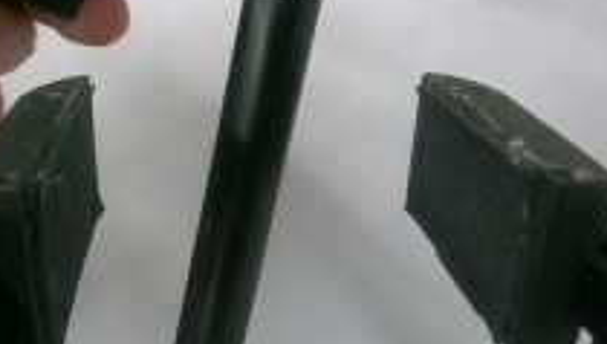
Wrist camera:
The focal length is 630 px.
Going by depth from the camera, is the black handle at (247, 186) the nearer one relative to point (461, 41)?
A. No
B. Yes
B
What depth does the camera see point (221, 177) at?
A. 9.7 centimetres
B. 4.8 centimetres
A
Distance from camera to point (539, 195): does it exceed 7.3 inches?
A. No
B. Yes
A
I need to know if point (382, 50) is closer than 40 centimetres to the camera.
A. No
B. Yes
B
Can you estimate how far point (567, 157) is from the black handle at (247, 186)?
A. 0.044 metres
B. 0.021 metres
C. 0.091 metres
A
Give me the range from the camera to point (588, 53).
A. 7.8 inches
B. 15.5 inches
A
